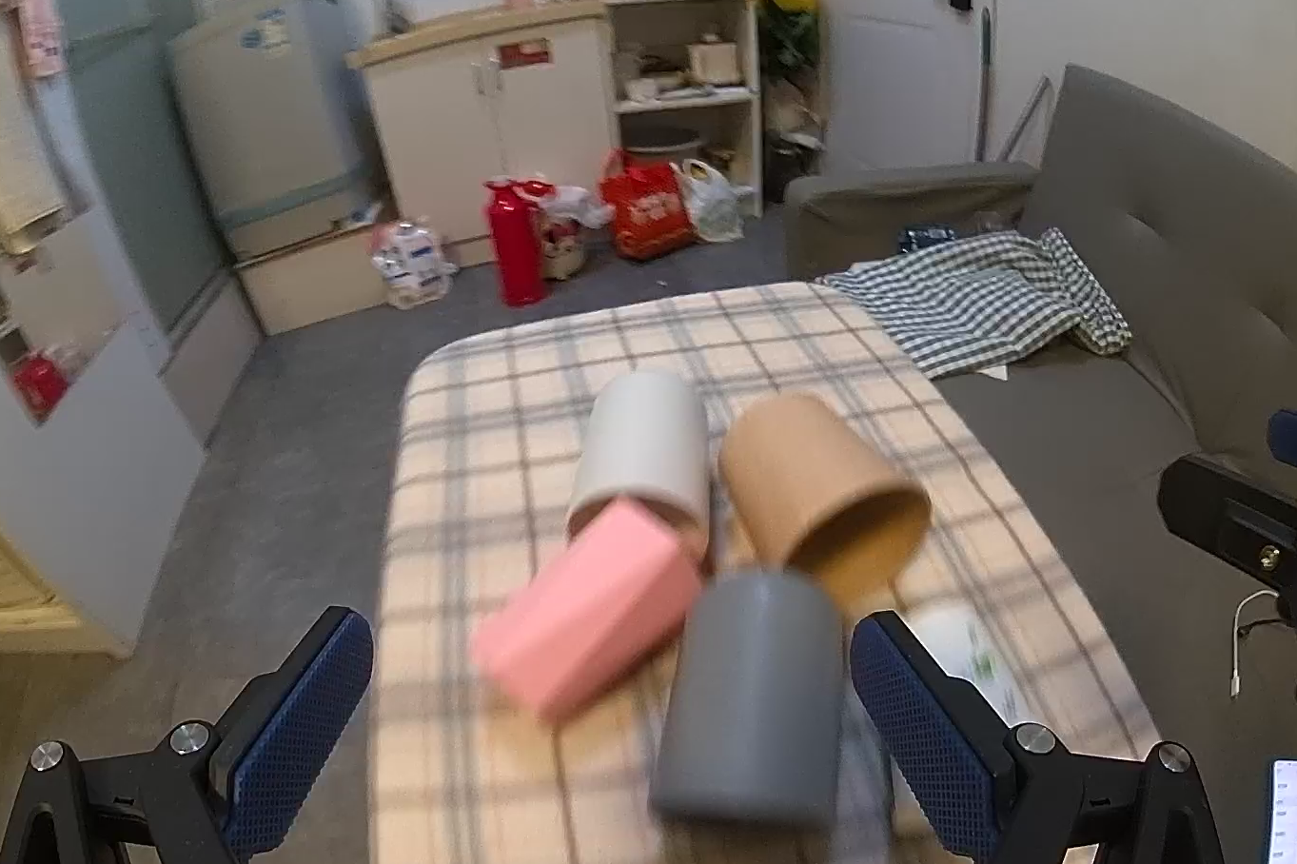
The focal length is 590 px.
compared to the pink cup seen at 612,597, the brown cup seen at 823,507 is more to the right in this shot.
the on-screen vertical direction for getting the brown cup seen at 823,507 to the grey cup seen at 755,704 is down
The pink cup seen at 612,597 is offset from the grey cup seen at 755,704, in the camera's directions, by 0.050 metres left, 0.028 metres up and 0.049 metres forward.
